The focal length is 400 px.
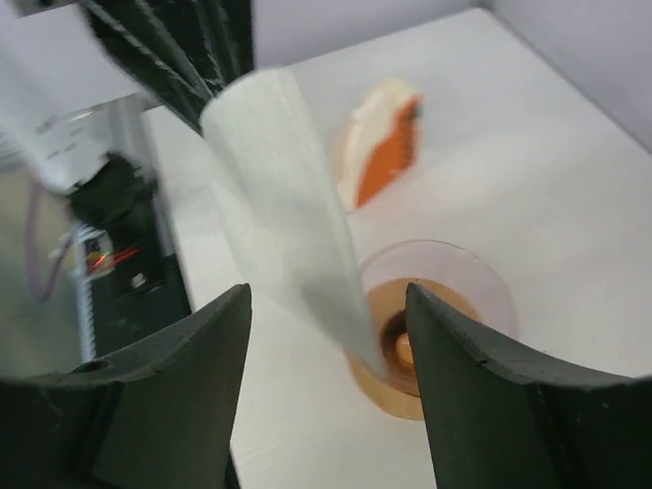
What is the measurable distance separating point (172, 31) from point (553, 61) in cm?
81.3

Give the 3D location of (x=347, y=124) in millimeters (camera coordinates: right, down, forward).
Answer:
(24, -167, 546)

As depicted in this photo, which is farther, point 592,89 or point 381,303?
point 592,89

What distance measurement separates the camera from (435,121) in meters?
0.654

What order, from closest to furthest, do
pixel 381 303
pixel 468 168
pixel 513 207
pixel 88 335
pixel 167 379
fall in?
pixel 167 379 → pixel 381 303 → pixel 88 335 → pixel 513 207 → pixel 468 168

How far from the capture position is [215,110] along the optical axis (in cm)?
11.7

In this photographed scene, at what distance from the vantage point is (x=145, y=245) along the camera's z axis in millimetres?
555

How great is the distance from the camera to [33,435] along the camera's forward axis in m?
0.045

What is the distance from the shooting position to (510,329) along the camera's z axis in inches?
10.50

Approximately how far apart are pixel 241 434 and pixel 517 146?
1.845 ft

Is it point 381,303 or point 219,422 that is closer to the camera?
point 219,422

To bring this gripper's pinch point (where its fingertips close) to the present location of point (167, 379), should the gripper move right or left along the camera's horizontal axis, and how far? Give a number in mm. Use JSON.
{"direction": "left", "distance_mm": 29}

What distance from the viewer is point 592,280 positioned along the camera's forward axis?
499 mm

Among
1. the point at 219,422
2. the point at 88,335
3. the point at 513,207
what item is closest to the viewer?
the point at 219,422

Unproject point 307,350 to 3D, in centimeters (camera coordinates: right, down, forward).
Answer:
(-2.8, 12.4, 47.6)

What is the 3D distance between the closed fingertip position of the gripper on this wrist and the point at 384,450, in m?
0.338

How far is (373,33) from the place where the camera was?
31.59 inches

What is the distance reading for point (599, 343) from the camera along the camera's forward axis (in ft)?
1.506

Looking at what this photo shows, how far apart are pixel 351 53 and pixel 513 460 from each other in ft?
2.636

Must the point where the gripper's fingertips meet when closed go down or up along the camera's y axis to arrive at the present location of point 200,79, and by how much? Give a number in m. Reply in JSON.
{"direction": "up", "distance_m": 0.069}

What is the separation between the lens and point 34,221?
1.971 feet

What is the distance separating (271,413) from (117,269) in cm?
28.8

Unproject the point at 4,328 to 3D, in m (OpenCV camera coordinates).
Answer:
(-0.424, 0.106, 0.512)

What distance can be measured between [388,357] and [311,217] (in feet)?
0.821

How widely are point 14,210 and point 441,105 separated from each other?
0.708 m

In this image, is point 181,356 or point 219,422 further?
point 219,422

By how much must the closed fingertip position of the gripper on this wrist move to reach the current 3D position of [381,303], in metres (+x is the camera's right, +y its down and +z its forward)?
(0.046, 0.033, 0.202)
